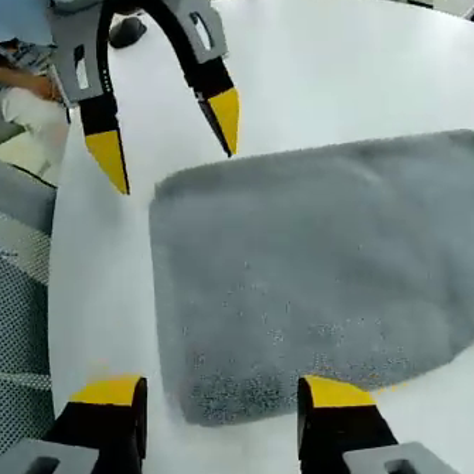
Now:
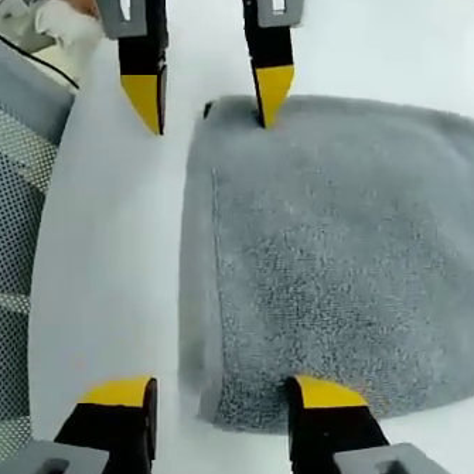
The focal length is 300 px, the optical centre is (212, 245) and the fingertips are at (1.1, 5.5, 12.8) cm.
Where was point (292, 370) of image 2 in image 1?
[254, 373]
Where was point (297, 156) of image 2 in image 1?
[236, 208]
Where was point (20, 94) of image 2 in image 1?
[11, 195]
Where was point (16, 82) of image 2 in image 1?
[6, 186]
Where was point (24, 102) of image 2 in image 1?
[16, 202]
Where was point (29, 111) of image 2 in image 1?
[21, 208]
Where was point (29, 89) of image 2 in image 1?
[17, 191]
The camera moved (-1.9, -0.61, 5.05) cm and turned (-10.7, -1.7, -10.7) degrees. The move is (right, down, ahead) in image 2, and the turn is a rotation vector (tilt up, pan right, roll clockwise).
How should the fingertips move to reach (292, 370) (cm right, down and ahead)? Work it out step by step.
In image 1: (254, 373)
Lens distortion: too large to triangulate
Depth ≈ 12.2 cm
Right of the camera ≈ 3.6 cm
Down from the camera ≈ 5.5 cm
Offset = (right, down, depth) - fingertips = (3.6, 5.5, 12.2) - (1.1, 5.5, 12.8) = (2.5, 0.0, -0.6) cm
Between the fingers? maybe
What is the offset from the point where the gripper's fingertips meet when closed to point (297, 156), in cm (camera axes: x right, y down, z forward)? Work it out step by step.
In image 1: (236, 208)
Lens distortion: too large to triangulate
Depth ≈ 15.6 cm
Right of the camera ≈ 4.7 cm
Down from the camera ≈ -5.0 cm
Offset = (right, down, depth) - fingertips = (4.7, -5.0, 15.6) - (1.1, 5.5, 12.8) = (3.6, -10.5, 2.8) cm
Between the fingers? no
